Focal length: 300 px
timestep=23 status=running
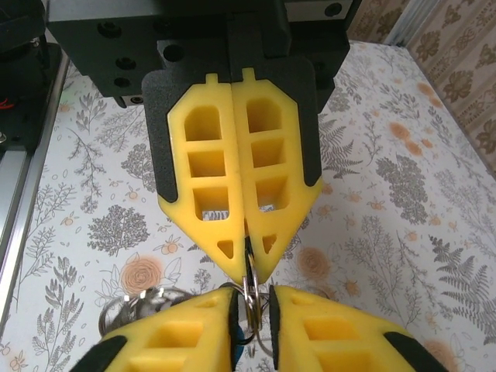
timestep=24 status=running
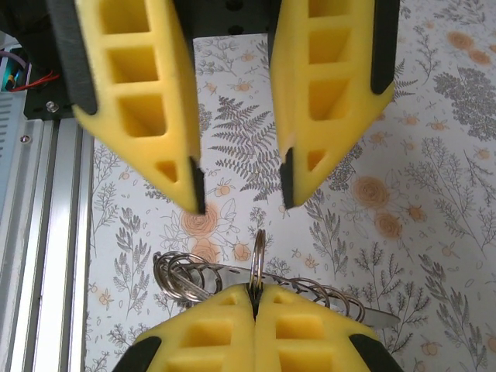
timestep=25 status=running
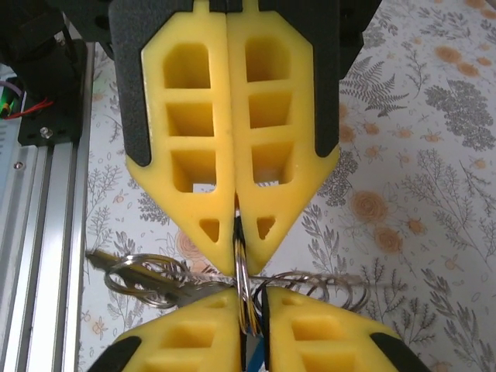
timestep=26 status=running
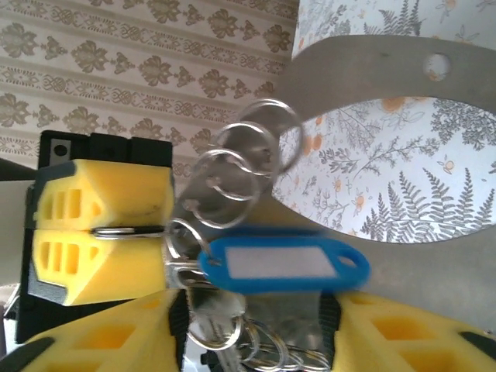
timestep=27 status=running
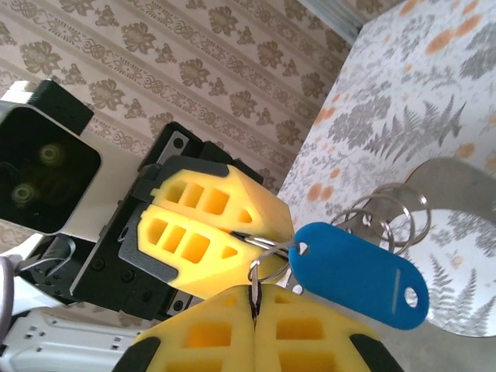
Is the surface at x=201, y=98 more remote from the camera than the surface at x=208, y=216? yes
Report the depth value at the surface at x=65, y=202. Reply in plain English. Somewhere near 5.3 inches.
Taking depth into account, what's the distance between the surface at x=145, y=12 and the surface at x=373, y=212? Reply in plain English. Estimated: 24.4 inches.
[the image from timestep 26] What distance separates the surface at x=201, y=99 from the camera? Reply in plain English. I'd estimate 28.0 inches.
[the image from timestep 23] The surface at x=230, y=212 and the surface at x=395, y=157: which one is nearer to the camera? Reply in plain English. The surface at x=230, y=212.
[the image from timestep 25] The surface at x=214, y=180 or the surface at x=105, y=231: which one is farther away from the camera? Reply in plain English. I'd go with the surface at x=105, y=231.
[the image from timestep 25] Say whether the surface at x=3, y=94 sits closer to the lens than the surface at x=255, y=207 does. no
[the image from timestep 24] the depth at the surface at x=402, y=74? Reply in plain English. Looks like 16.9 inches.
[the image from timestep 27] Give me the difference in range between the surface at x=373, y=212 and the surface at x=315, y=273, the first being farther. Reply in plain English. Estimated 12.0 inches.
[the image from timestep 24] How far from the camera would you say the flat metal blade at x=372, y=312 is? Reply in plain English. The depth is 11.3 inches.
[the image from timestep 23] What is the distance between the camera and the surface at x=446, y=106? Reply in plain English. Around 26.4 inches.
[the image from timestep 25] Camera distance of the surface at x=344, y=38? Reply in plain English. Roughly 4.4 inches from the viewpoint.
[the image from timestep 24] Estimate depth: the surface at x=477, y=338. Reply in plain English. Looks like 11.1 inches.
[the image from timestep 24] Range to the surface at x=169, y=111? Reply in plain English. Estimated at 2.9 inches.
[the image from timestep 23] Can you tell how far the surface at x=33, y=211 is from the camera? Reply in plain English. Maybe 12.7 inches.
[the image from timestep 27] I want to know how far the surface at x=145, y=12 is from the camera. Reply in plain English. I'd say 25.6 inches.
